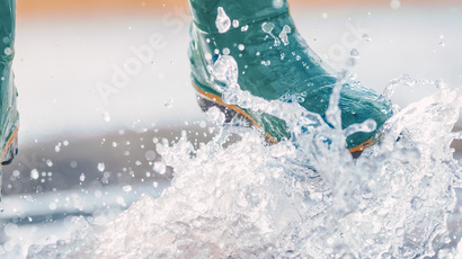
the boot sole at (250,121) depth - 114 cm
